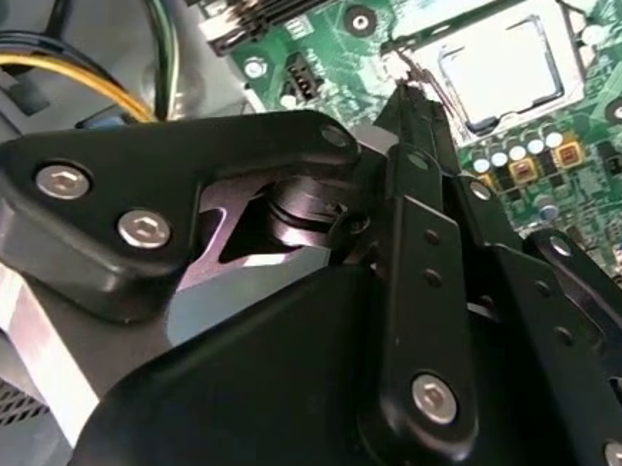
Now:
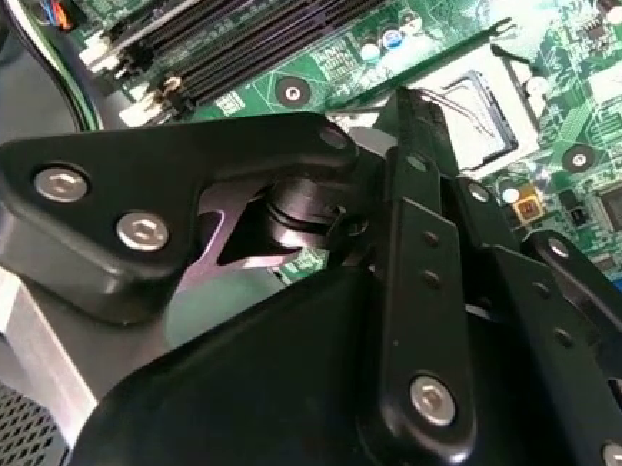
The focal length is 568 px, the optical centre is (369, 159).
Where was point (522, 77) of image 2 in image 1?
[577, 27]
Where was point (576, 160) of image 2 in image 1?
[619, 112]
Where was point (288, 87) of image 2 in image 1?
[356, 16]
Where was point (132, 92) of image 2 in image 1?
[208, 8]
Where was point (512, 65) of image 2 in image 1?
[569, 14]
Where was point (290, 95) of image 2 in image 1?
[358, 23]
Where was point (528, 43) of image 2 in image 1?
out of view
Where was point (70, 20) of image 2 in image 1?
out of view
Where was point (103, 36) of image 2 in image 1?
out of view
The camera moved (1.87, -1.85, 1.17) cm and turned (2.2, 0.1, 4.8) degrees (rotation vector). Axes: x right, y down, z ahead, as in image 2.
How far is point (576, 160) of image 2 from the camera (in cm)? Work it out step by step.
Match in image 1: (619, 112)
Lens distortion: small
With the camera's turn undone = (619, 112) rotated by (-2.2, -0.1, -4.8) degrees = (613, 113)
Shift in y = 113 - 160 = -47 px
Pixels from centre = 113 - 159 = -46 px
Depth = (focal length * move down - pixels from centre * move ahead) / shift = (568 * (-1.85) - (-46) * 1.17) / (-47) = (-1050.8 - (-53.82)) / (-47) = -996.98 / (-47) = 21.2 cm
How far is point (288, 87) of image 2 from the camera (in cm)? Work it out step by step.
Match in image 1: (356, 16)
Lens distortion: small
With the camera's turn undone = (356, 16) rotated by (-2.2, -0.1, -4.8) degrees = (344, 41)
Shift in x = 344 - 288 = 56 px
Pixels from centre = 344 - 369 = -25 px
Depth = (focal length * move right - pixels from centre * move ahead) / shift = (568 * 1.87 - (-25) * 1.17) / 56 = (1062.16 - (-29.25)) / 56 = 1091.41 / 56 = 19.5 cm
